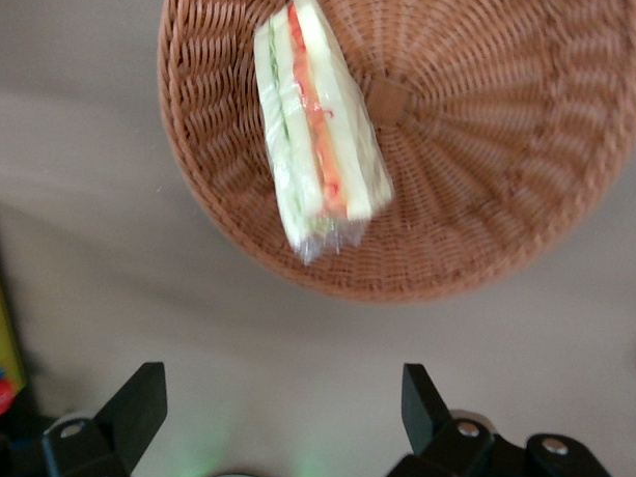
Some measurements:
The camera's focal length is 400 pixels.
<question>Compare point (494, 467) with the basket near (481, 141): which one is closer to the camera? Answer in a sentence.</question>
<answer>In this photo, of point (494, 467) and the basket near (481, 141), the one closer to the camera is point (494, 467).</answer>
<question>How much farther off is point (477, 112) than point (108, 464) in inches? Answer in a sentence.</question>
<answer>Taking point (108, 464) as the reference, point (477, 112) is farther away by 7.7 inches.</answer>
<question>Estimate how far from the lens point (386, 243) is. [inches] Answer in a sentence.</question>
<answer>The camera is separated from point (386, 243) by 13.1 inches.</answer>
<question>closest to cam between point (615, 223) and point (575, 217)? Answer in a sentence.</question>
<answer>Comparing point (615, 223) and point (575, 217), the smaller distance from the camera belongs to point (575, 217).</answer>
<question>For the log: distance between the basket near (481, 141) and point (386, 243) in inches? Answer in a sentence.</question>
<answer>The segment joining the basket near (481, 141) and point (386, 243) has a length of 4.1 inches.</answer>
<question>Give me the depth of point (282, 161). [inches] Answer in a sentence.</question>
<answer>The picture puts point (282, 161) at a depth of 8.8 inches.</answer>
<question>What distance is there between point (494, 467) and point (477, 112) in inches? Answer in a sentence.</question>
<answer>In the real scene, point (494, 467) and point (477, 112) are separated by 9.5 inches, point to point.</answer>
